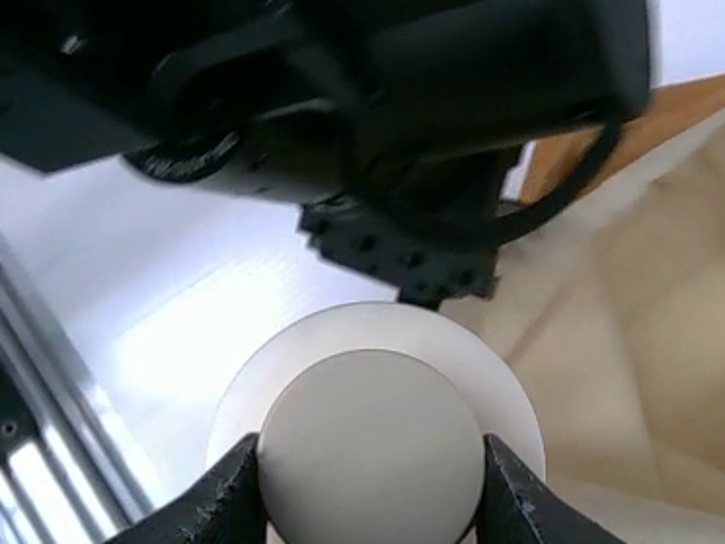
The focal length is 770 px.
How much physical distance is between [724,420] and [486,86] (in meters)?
0.397

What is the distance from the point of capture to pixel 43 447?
52.9cm

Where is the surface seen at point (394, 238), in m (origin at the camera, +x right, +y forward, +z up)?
(0.011, 0.259, 0.011)

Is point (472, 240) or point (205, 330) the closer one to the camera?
point (472, 240)

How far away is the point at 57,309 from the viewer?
1.843 feet

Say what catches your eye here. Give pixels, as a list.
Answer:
- cream bottle [353, 346]

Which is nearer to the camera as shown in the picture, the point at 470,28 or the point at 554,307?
the point at 470,28

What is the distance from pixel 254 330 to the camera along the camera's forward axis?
0.535 m

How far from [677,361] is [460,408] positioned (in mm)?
396

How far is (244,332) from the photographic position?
0.536 metres

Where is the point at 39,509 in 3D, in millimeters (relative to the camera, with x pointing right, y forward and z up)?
(-220, 515, -162)

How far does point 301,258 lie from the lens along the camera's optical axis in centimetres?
54.7

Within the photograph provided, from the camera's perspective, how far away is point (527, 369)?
0.344m

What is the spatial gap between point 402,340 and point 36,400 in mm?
465

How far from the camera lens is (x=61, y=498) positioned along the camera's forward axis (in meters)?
0.516

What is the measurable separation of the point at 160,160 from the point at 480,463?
0.096 metres

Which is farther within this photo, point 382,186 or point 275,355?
point 382,186

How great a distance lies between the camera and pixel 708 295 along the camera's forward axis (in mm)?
488
